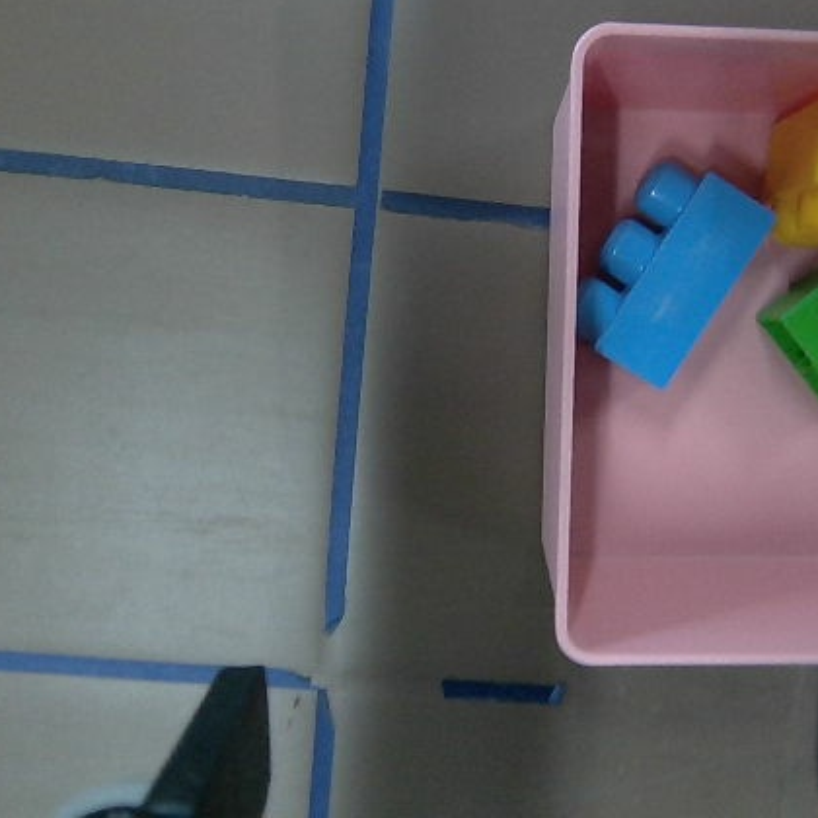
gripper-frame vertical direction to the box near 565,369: up
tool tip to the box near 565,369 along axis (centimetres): 18.3
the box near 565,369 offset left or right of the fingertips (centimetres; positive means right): 1.8
